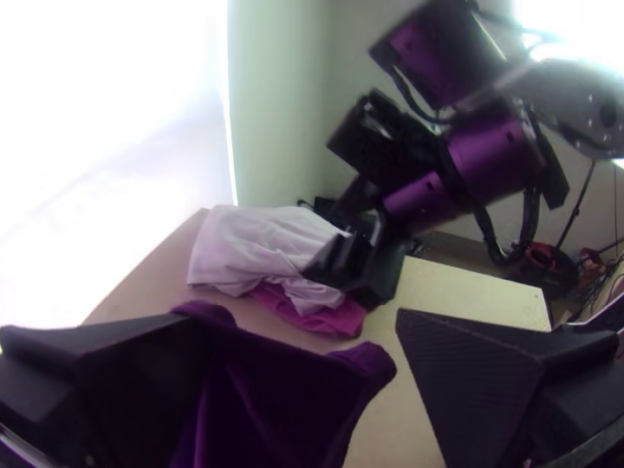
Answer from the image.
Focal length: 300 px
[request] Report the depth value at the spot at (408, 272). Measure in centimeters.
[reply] It's 50.2 cm away.
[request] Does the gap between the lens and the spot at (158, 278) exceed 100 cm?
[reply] No
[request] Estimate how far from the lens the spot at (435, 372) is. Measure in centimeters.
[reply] The spot at (435, 372) sits about 7.7 cm away.
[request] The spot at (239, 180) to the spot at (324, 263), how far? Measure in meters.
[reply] Straight line: 0.934 m.
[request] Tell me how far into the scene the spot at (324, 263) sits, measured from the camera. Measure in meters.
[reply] I'd estimate 0.189 m.
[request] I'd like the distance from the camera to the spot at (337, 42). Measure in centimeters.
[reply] Depth: 141.6 cm.
